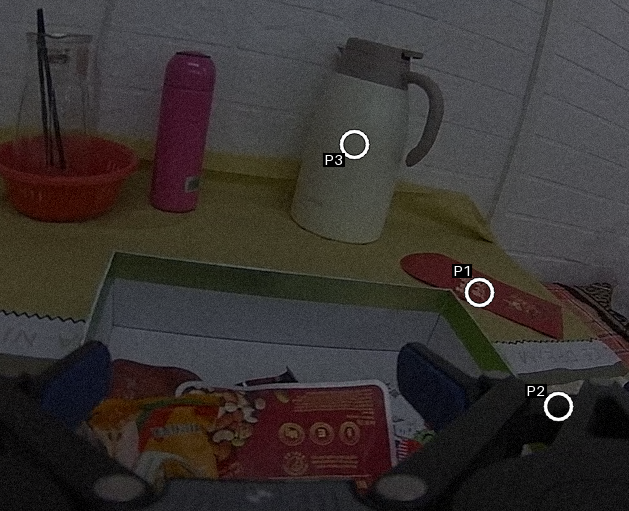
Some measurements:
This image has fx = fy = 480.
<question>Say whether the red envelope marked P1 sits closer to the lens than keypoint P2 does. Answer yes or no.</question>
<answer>No</answer>
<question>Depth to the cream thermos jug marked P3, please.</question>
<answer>0.588 m</answer>
